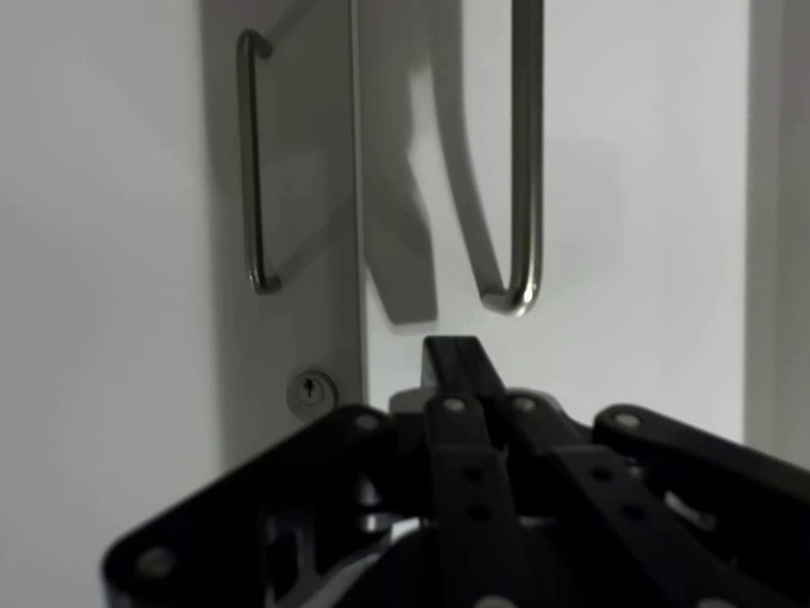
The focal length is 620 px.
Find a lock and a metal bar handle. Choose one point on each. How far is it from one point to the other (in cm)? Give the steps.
Lock: pixel (310, 393), depth ≈ 29.1 cm
Metal bar handle: pixel (253, 45), depth ≈ 26.5 cm
Gap in the image plane ≈ 15.3 cm
Depth gap = 29.1 - 26.5 = 2.6 cm
Straight-line distance = sqrt(gap in the image plane^2 + depth gap^2) = sqrt(15.3^2 + 2.6^2) = 15.5 cm
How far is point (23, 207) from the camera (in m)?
0.298
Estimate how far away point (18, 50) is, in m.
0.287
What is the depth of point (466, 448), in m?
0.105
